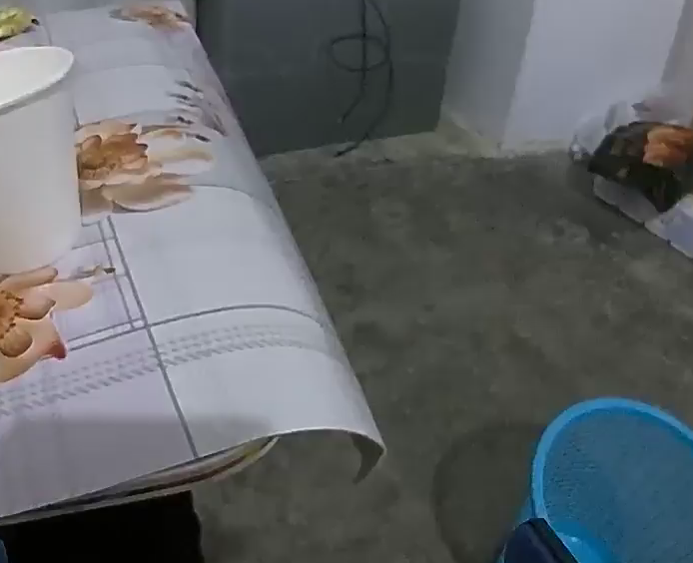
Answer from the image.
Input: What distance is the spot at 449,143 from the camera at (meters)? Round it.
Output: 1.46
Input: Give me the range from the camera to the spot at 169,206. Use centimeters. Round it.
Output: 32
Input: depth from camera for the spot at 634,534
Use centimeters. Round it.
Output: 60
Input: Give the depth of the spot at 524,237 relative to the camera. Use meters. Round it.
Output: 1.19
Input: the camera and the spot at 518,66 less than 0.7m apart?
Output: Nope.
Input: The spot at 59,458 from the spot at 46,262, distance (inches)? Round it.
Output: 4
